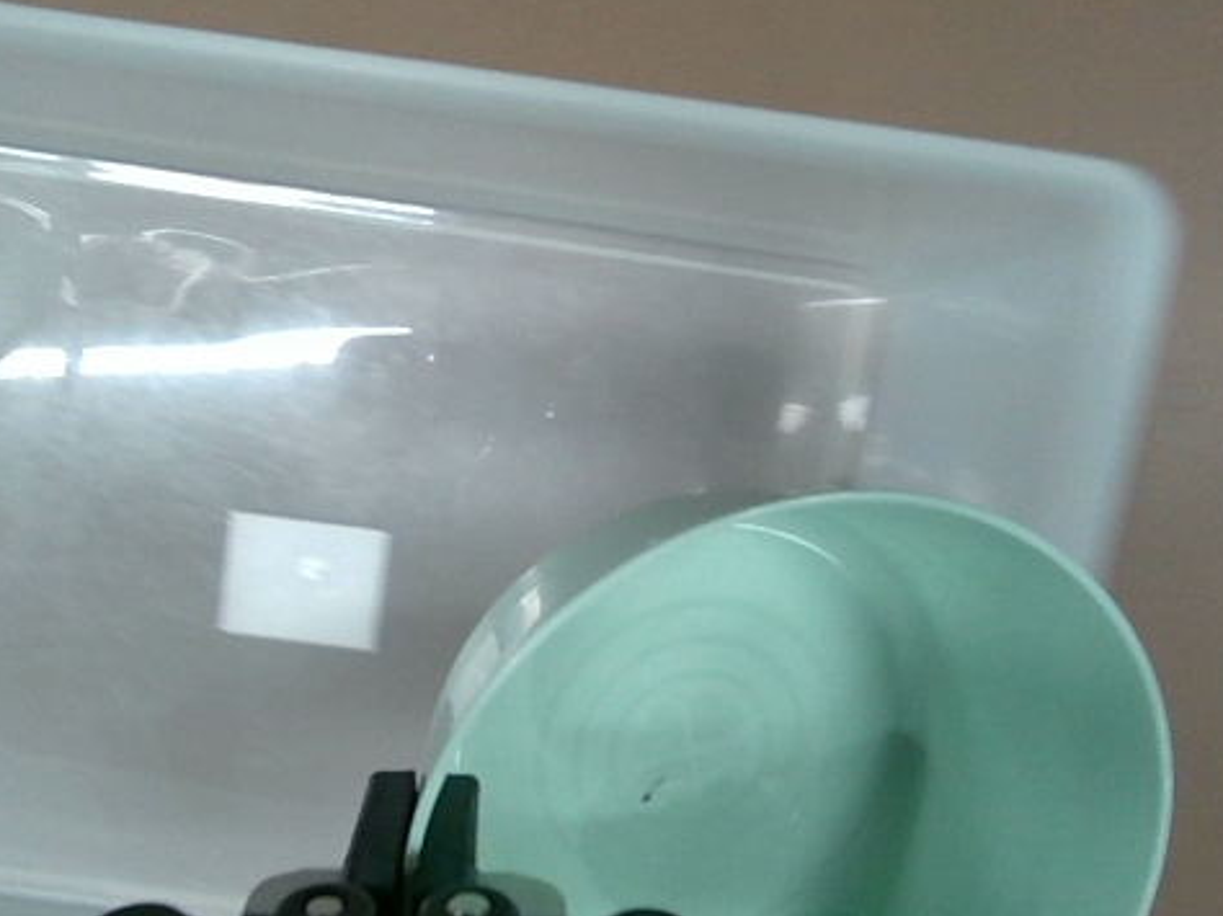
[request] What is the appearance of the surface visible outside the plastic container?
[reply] The surface outside the container is plain and brown.
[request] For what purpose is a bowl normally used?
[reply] Holding or serving food
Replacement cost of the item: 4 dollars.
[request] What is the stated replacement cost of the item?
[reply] The stated replacement cost is 4 dollars.
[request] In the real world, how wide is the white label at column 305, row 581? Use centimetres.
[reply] 4.8 centimetres
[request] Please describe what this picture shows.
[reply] The picture shows a dark gripper at the rim of a mint-green bowl, with a translucent plastic container and a white square patch behind it on a brown surface.
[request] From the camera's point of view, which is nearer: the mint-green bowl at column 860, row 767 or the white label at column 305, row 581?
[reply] the mint-green bowl
